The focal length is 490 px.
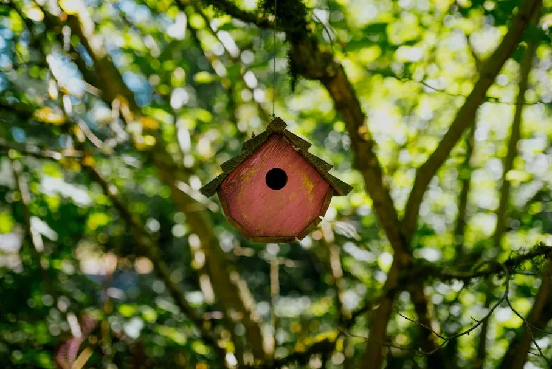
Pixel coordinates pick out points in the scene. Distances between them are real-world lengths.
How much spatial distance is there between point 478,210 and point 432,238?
1.43 metres

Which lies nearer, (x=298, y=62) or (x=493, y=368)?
(x=298, y=62)

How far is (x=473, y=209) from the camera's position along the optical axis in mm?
5354

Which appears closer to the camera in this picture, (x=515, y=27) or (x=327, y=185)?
(x=327, y=185)

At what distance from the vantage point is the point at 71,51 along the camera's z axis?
11.3 ft

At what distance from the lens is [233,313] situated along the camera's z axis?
12.2 feet

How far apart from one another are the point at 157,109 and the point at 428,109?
231 centimetres

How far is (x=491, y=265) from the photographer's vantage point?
2.38m

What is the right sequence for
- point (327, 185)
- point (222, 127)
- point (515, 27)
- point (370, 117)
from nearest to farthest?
point (327, 185) → point (515, 27) → point (370, 117) → point (222, 127)

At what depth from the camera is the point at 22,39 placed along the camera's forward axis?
3503 mm

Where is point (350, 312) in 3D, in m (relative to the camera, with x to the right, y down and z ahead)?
(0.55, 0.95, 3.59)

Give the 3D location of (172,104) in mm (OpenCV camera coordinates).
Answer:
(-827, -644, 3909)

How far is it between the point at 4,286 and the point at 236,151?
12.8ft

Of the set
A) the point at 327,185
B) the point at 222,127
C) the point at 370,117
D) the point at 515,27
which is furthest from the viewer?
the point at 222,127

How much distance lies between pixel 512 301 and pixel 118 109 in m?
3.40

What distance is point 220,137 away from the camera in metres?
5.60

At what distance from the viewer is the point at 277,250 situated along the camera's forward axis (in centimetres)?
454

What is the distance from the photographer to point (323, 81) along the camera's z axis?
2.44m

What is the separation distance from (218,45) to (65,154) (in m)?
1.80

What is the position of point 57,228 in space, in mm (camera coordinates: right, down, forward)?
(-1612, 323, 3595)

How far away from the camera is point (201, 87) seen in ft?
28.6

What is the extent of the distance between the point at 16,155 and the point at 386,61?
116 inches

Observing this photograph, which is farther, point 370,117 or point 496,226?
point 370,117
